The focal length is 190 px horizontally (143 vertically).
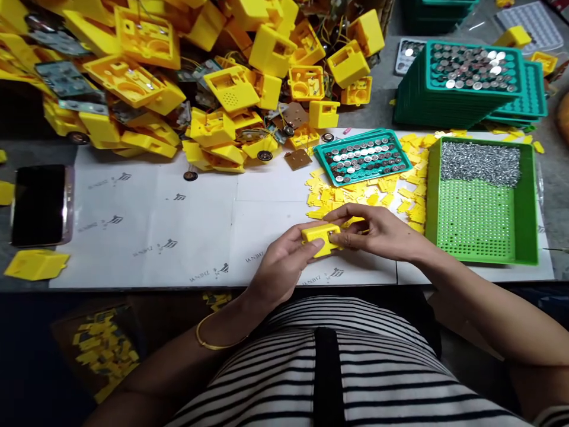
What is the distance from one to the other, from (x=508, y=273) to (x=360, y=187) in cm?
29.8

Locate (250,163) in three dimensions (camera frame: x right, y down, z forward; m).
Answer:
(-0.053, -0.109, 0.330)

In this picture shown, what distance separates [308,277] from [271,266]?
115 mm

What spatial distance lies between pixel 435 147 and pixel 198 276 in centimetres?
44.7

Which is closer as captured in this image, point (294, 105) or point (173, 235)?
point (294, 105)

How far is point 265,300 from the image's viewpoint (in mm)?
203

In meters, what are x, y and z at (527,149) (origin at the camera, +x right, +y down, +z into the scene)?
(0.369, -0.130, 0.226)

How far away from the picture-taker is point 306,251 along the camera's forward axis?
0.204 metres

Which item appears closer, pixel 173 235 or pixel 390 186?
pixel 390 186

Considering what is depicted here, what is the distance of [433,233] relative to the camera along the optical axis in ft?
0.771

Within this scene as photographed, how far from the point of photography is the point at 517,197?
235 millimetres

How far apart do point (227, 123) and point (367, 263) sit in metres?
0.309

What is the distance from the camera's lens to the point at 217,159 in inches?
12.59

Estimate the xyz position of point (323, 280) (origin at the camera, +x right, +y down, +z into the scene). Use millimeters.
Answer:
(60, 134, 281)

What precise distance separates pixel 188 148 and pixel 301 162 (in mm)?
158

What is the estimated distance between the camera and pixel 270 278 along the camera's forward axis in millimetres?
196

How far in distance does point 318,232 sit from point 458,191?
245 millimetres

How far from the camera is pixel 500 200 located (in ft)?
0.792

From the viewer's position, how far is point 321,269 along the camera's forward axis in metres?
0.284

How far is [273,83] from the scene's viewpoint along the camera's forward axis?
9.05 inches
